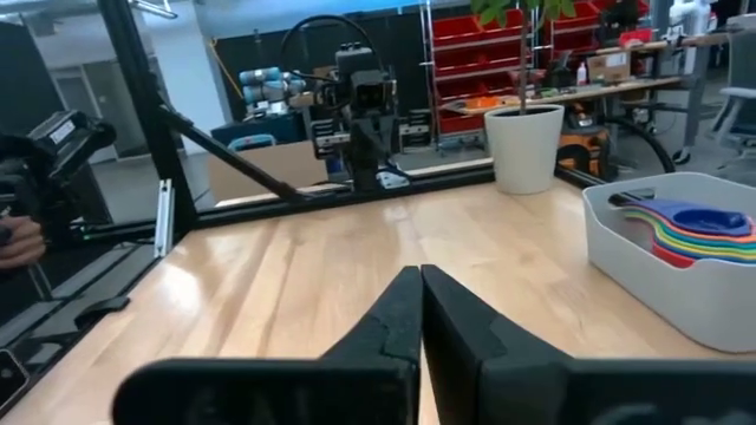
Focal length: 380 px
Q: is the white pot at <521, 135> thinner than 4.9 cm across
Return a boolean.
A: false
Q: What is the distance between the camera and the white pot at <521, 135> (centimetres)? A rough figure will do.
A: ~64 cm
